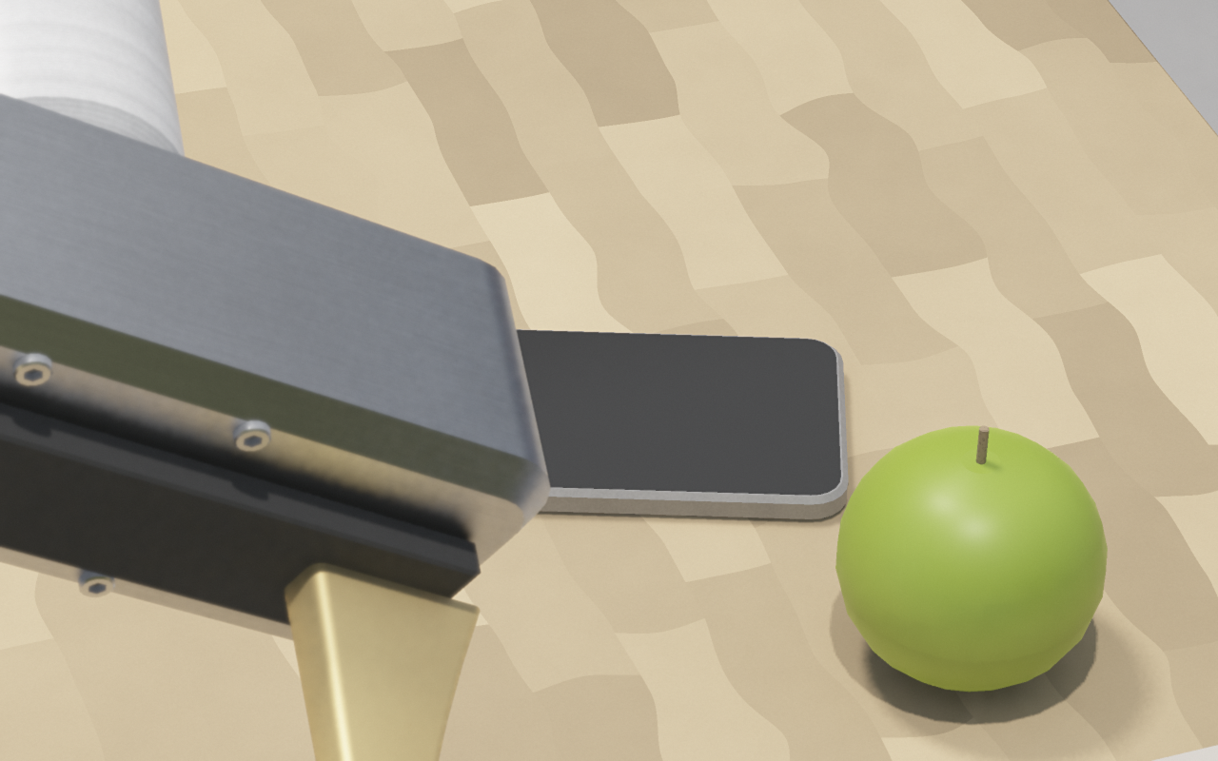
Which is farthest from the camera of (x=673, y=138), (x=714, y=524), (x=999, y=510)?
(x=673, y=138)

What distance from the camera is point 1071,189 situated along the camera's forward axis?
123.5cm

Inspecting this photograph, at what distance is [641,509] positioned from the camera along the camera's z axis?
1.11 m

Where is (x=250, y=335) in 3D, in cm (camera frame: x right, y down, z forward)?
(-4.7, -0.6, 55.2)

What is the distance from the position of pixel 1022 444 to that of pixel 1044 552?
0.03 metres

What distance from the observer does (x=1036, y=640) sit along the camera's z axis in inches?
40.47

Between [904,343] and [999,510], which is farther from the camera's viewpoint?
[904,343]

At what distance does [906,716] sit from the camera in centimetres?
105.1

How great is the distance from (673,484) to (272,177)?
189 mm

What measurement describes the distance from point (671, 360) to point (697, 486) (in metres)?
0.06

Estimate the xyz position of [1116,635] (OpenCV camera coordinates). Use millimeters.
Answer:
(130, 65, 1077)

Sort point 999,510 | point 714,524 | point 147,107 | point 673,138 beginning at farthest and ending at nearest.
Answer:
point 673,138
point 714,524
point 999,510
point 147,107

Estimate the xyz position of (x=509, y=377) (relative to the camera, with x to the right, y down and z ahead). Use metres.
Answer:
(-0.014, 0.000, 0.584)

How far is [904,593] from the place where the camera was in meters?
1.02

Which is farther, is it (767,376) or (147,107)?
(767,376)

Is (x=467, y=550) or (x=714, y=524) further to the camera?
(x=714, y=524)

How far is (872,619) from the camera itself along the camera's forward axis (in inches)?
40.78

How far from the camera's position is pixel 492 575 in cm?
109.0

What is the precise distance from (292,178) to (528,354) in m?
0.12

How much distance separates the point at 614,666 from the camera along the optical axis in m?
1.06

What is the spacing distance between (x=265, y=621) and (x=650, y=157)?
66.5 centimetres

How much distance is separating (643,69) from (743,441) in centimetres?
19.4

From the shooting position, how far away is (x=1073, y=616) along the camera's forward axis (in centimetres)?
103.1
